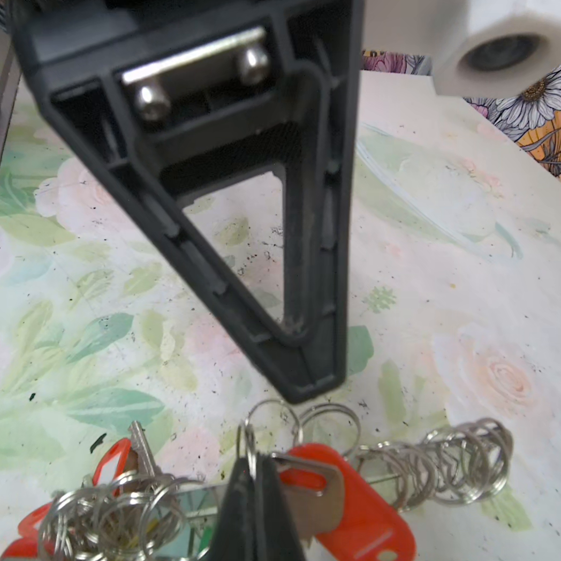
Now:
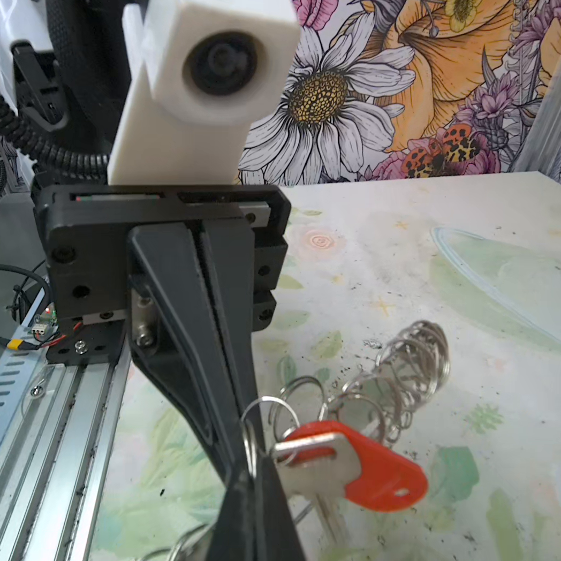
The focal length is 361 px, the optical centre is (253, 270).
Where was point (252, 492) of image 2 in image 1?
on the gripper
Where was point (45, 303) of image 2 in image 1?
out of view
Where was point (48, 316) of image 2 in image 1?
out of view
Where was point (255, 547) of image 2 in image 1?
on the gripper
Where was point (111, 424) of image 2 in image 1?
out of view
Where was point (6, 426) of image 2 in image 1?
out of view
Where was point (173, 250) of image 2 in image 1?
moved
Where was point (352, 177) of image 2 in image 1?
hidden
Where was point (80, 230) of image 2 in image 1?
moved
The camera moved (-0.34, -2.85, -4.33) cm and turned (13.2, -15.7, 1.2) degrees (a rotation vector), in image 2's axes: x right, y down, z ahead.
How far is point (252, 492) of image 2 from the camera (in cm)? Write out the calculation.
In image 1: it moves with the camera, so can't triangulate
Depth ~ 7.5 cm
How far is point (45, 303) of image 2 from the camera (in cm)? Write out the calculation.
In image 1: out of view, so can't triangulate
Depth ~ 42.7 cm
